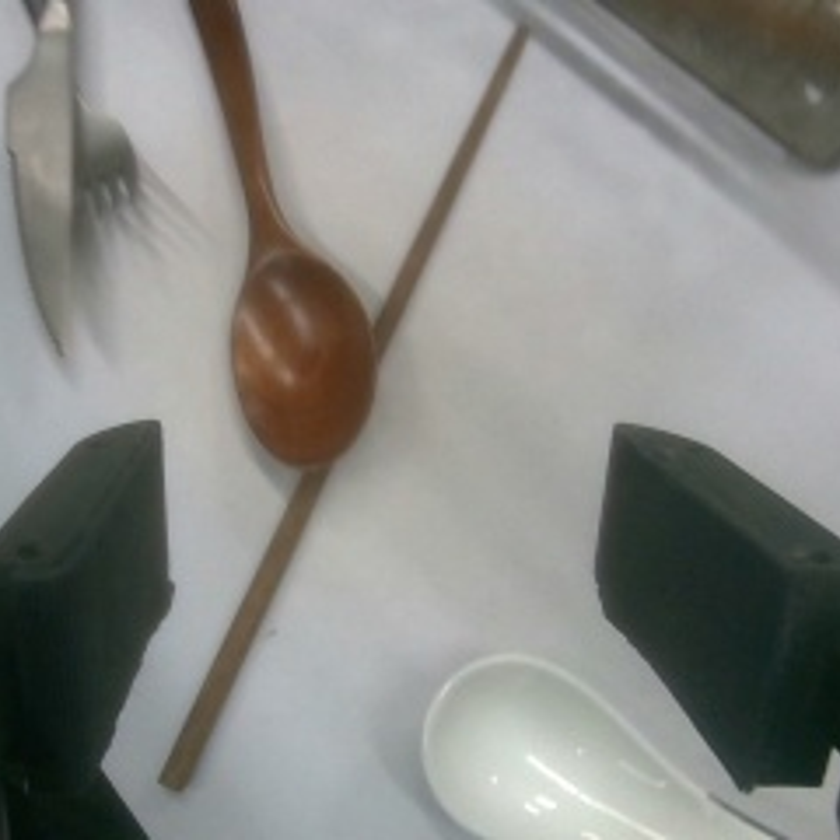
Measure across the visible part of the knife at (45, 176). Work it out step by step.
Physical span: about 1.7 cm
Edges: (15, 176), (71, 176)
Span in the image = 71 - 15 = 56 px
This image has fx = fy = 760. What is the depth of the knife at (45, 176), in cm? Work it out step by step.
Depth = focal length * physical span / span in the image = 760 * 1.7 / 56 = 23.1 cm
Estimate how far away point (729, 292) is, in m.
0.218
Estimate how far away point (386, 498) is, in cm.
21.1
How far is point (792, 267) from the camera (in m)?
0.218
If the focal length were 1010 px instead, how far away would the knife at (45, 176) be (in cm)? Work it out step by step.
Depth = focal length * physical span / span in the image = 1010 * 1.7 / 56 = 30.7 cm
